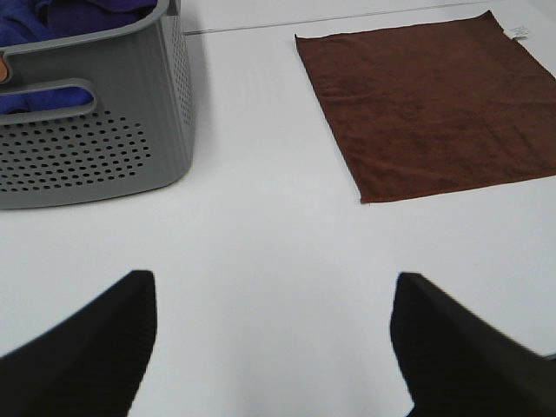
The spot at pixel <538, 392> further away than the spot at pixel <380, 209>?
no
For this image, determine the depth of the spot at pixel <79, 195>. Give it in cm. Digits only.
44.5
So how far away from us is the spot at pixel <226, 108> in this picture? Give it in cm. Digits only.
56.7
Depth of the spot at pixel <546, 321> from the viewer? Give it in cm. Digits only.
37.3
